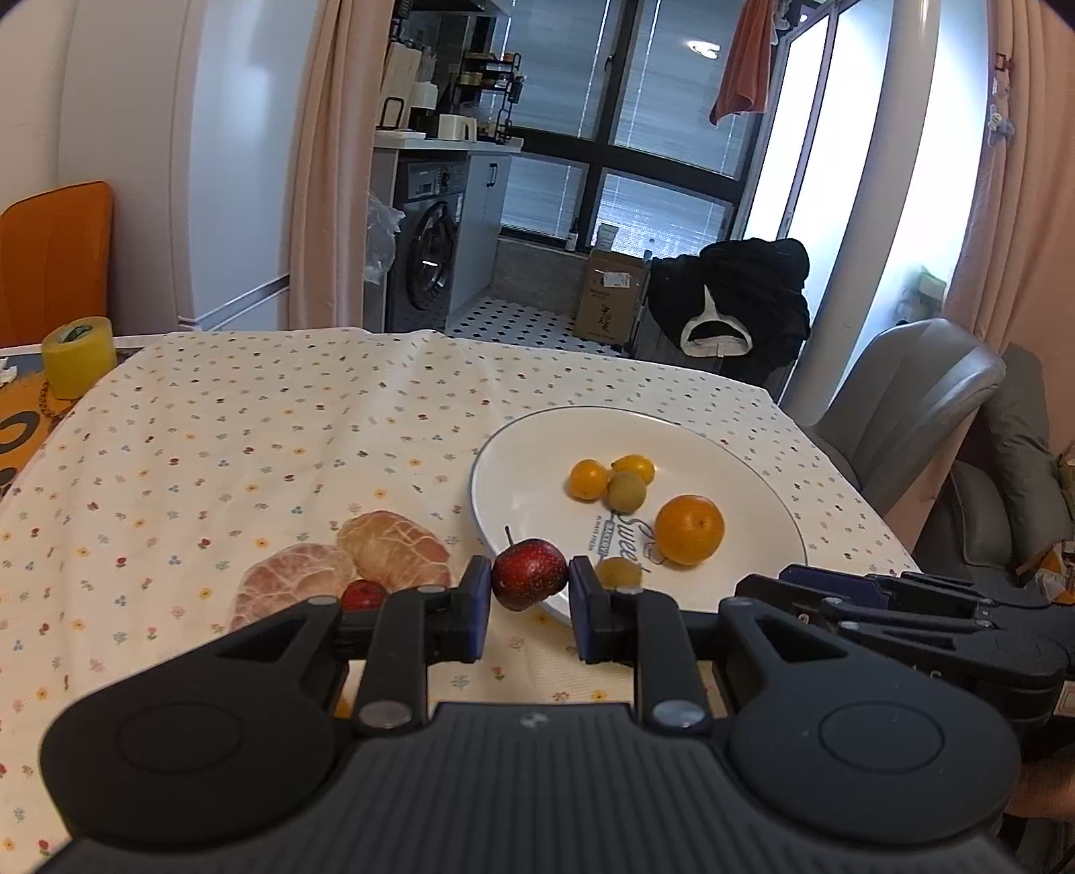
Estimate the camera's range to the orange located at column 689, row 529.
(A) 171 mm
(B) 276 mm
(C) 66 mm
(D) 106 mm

(B)

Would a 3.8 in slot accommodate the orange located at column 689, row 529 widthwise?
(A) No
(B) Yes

(B)

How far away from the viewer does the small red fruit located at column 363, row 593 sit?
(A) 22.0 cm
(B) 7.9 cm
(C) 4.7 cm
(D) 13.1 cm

(A)

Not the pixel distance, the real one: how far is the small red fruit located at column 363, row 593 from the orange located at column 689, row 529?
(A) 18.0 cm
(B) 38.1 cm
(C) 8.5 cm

(A)

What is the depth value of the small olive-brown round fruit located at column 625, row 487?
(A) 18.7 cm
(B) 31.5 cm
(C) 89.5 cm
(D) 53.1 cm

(B)

